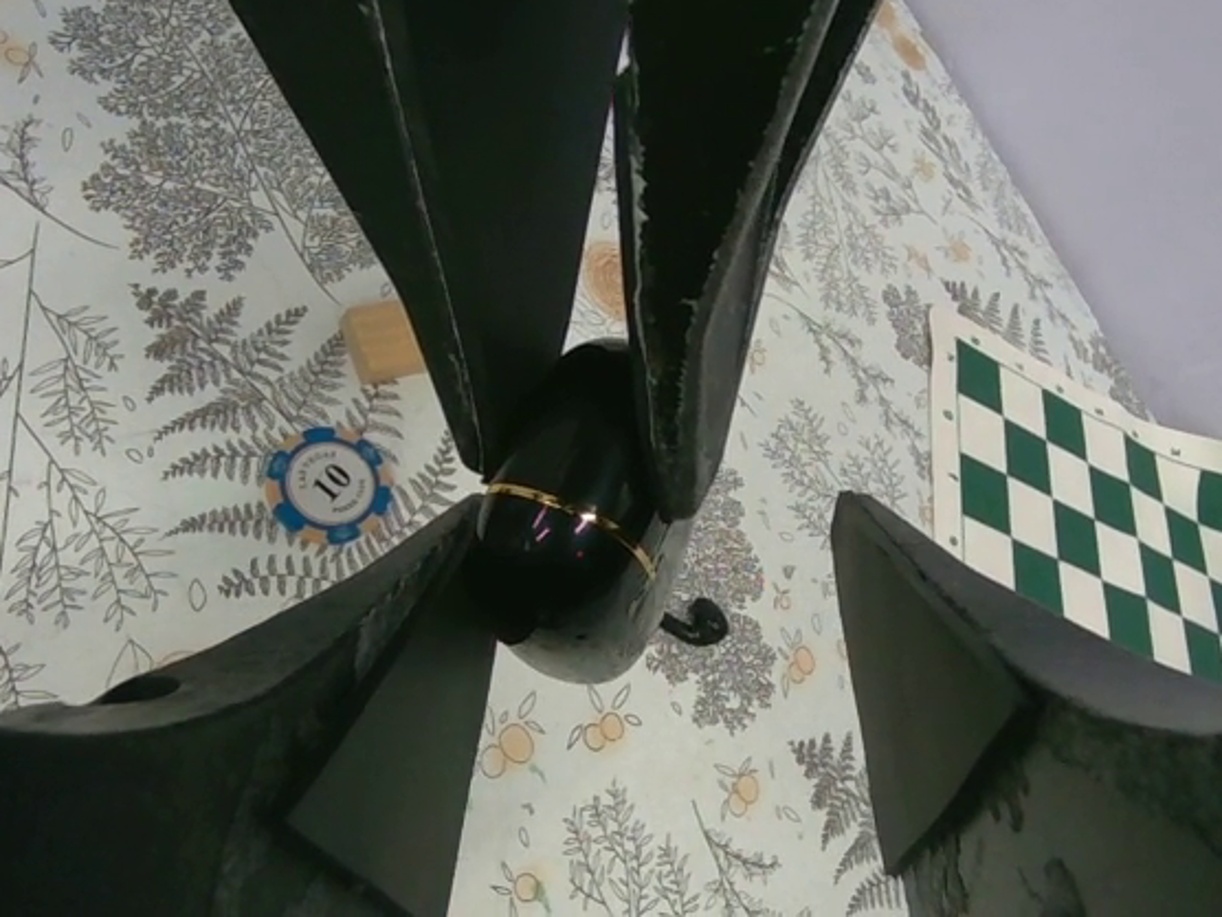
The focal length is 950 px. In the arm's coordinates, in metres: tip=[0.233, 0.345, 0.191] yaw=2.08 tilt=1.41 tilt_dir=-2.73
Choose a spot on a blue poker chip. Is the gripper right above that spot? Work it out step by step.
Blue poker chip: at (330, 471)
Where the gripper would land: (346, 713)
Gap right in the picture ≈ -0.018 m
Gap up in the picture ≈ 0.074 m
Picture right, in the arm's axes = (cos(yaw), sin(yaw)) = (cos(2.08), sin(2.08)) = (-0.487, 0.873)
Picture up, in the arm's axes = (-sin(yaw), cos(yaw)) = (-0.873, -0.487)
Move = gap right × picture right + gap up × picture up = -0.018 × (-0.487, 0.873) + 0.074 × (-0.873, -0.487) = (-0.056, -0.052) m
Goal = tip + move = (0.233, 0.345) + (-0.056, -0.052) = (0.177, 0.293) m
Distance to move = √((-0.056)² + (-0.052)²) = 0.076 m
Lined up (within 0.02 m)? 0.076 ≥ 0.02, so no
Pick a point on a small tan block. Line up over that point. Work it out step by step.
Small tan block: at (374, 324)
Where the gripper would land: (346, 713)
Gap right in the picture ≈ -0.015 m (measured parallel to the ground, though from here the point appears right of the landing spot)
Gap up in the picture ≈ 0.127 m
Picture right, in the arm's axes = (cos(yaw), sin(yaw)) = (cos(2.08), sin(2.08)) = (-0.487, 0.873)
Picture up, in the arm's axes = (-sin(yaw), cos(yaw)) = (-0.873, -0.487)
Move = gap right × picture right + gap up × picture up = -0.015 × (-0.487, 0.873) + 0.127 × (-0.873, -0.487) = (-0.104, -0.075) m
Goal = tip + move = (0.233, 0.345) + (-0.104, -0.075) = (0.129, 0.270) m
Distance to move = √((-0.104)² + (-0.075)²) = 0.128 m
Already lined up (within 0.02 m)? 0.128 ≥ 0.02, so no
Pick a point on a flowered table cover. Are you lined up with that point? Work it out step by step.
Flowered table cover: at (51, 258)
Where the gripper would land: (346, 713)
Gap right in the picture ≈ -0.113 m
Gap up in the picture ≈ 0.124 m
Picture right, in the arm's axes = (cos(yaw), sin(yaw)) = (cos(2.08), sin(2.08)) = (-0.487, 0.873)
Picture up, in the arm's axes = (-sin(yaw), cos(yaw)) = (-0.873, -0.487)
Move = gap right × picture right + gap up × picture up = -0.113 × (-0.487, 0.873) + 0.124 × (-0.873, -0.487) = (-0.053, -0.159) m
Goal = tip + move = (0.233, 0.345) + (-0.053, -0.159) = (0.180, 0.186) m
Distance to move = √((-0.053)² + (-0.159)²) = 0.168 m
Lined up (within 0.02 m)? 0.168 ≥ 0.02, so no
